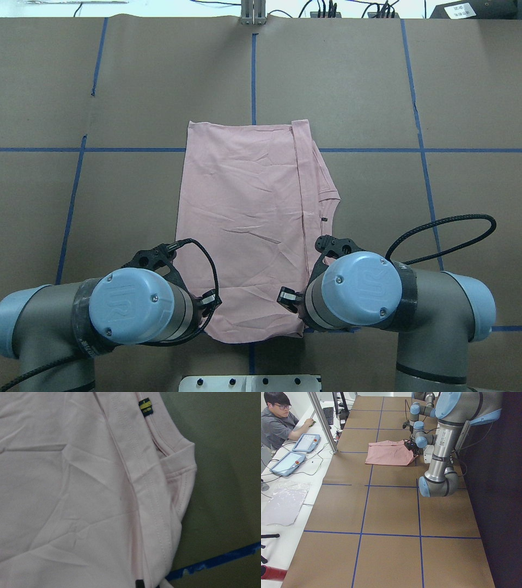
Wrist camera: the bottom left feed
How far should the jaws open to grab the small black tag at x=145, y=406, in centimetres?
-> 1.2 cm.
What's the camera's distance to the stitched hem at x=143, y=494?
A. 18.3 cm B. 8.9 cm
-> A.
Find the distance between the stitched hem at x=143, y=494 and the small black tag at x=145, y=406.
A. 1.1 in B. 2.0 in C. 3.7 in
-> C.
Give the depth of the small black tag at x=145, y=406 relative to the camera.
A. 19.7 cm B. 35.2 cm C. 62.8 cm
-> A.
